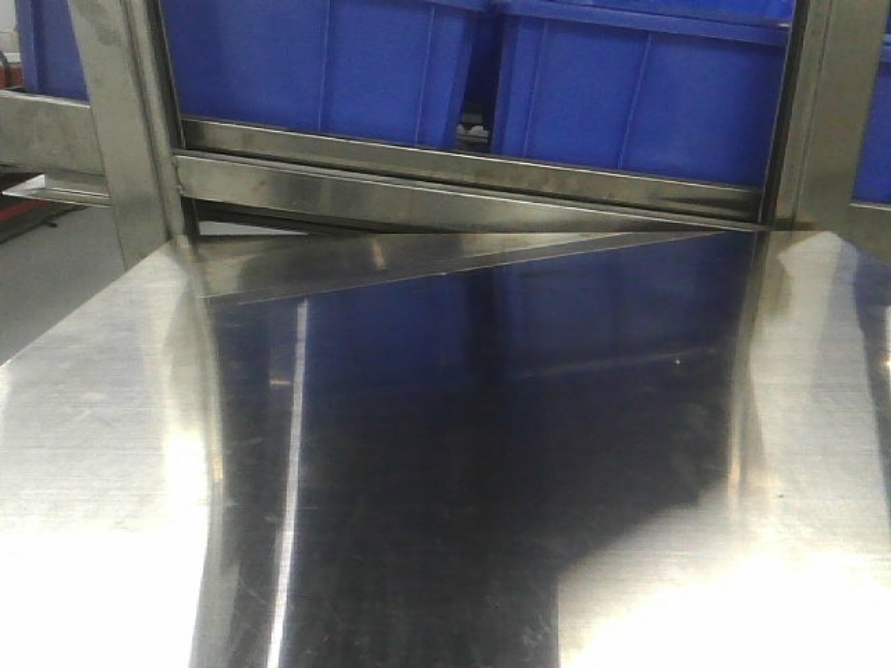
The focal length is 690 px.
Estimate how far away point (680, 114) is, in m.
0.69
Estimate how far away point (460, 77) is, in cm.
70.5
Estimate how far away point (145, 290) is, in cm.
67.9
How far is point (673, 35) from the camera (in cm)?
65.5
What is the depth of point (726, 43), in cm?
65.6
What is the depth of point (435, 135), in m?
0.71
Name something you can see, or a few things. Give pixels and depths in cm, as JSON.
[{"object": "blue bin", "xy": [52, 59], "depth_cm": 70.4}]
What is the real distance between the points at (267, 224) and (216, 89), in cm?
14.4
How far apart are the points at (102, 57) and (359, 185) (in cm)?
24.8
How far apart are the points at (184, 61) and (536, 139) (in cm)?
36.6
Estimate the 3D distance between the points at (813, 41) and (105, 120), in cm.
63.4
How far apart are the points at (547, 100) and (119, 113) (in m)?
0.41
